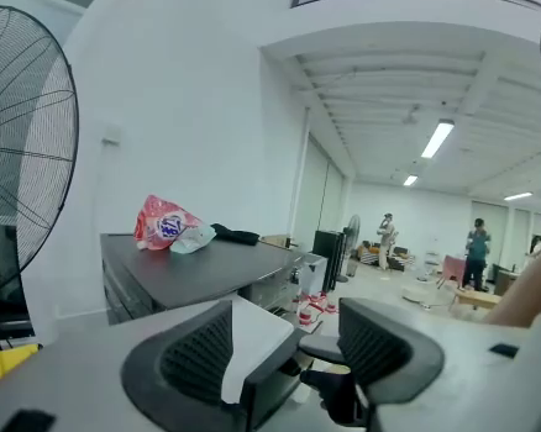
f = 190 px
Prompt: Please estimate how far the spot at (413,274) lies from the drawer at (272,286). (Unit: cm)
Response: The straight-line distance between the spot at (413,274) and the drawer at (272,286) is 530.4 cm.

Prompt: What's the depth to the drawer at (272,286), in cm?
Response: In this image, the depth of the drawer at (272,286) is roughly 52.2 cm.

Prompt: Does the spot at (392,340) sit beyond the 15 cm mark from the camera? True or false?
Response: False.

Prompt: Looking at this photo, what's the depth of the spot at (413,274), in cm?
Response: The distance between the lens and the spot at (413,274) is 402.8 cm.

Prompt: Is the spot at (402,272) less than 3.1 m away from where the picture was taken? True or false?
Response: False.

